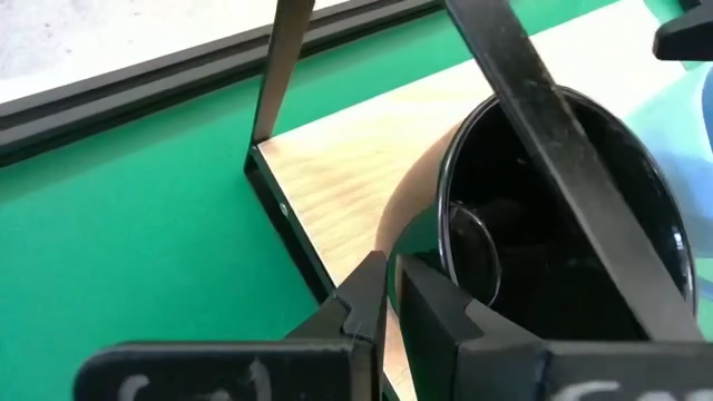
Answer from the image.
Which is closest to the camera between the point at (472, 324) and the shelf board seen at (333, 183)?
The point at (472, 324).
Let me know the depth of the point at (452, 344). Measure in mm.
60mm.
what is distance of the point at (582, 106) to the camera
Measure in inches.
4.8in.
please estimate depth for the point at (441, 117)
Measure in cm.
22.4cm.
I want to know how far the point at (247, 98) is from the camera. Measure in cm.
23.1cm.
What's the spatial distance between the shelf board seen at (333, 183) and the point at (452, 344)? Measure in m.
0.136m.
